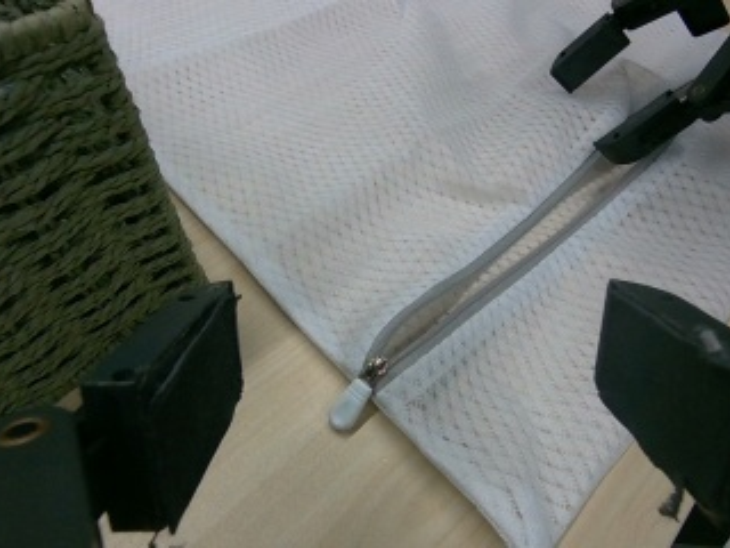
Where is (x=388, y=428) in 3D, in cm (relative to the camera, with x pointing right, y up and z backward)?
(0.9, -5.7, -18.2)

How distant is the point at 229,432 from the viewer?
179 millimetres

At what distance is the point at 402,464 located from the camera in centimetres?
17.4

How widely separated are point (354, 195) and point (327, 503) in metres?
0.142

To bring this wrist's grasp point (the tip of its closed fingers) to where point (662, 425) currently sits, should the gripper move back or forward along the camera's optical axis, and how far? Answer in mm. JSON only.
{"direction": "back", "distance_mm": 36}

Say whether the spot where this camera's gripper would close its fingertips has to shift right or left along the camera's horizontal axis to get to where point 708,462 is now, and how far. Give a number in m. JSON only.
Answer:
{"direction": "right", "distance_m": 0.035}

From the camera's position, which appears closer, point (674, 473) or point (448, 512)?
point (674, 473)

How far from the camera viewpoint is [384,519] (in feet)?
0.537

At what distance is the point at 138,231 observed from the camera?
0.534ft

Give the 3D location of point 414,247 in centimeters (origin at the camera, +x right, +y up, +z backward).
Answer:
(2.3, 1.2, -23.1)

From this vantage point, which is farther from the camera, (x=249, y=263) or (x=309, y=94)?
(x=309, y=94)

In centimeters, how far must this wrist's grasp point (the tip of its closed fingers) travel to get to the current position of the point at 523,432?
9.6

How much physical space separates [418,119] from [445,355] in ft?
0.494

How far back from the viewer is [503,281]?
0.221m

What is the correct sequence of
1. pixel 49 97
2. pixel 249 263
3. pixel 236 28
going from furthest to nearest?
pixel 236 28, pixel 249 263, pixel 49 97

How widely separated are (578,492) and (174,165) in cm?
23.2

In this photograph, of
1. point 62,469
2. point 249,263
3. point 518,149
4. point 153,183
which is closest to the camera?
point 62,469

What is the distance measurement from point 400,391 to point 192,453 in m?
0.116

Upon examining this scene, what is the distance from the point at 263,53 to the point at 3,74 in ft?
0.742

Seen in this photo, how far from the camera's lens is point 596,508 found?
168 millimetres

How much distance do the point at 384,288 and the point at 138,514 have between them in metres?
0.155

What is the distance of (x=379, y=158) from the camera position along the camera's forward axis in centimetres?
26.4

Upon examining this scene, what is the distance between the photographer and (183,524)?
0.161m

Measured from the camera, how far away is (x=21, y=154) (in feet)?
0.406

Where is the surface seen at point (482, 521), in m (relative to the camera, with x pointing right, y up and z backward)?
(0.040, -0.083, -0.164)

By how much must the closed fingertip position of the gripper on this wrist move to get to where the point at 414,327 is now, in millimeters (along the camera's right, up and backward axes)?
(7, -15, -92)
